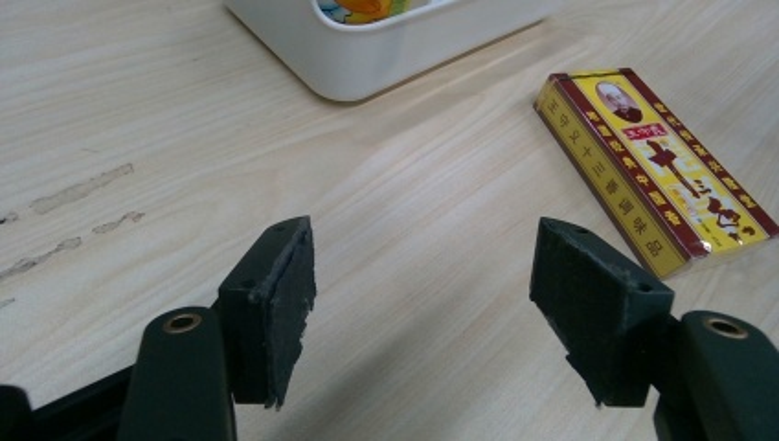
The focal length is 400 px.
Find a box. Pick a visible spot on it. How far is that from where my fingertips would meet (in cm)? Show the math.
Where the fingertips would meet: pixel (425, 243), depth ≈ 11.2 cm
Box: pixel (688, 215), depth ≈ 17.5 cm
Ahead = object depth - fingertip depth = 17.5 - 11.2 = 6.3 cm
Right of the fingertips ≈ 12.3 cm
Down from the fingertips ≈ -0.8 cm
Straight-line distance = sqrt(ahead^2 + right^2 + down^2) = sqrt(6.3^2 + 12.3^2 + (-0.8)^2) = 13.8 cm
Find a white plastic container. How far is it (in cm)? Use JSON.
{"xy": [349, 59], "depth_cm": 18.3}
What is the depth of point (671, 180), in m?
0.186
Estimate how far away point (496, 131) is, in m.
0.223
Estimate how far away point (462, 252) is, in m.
0.176
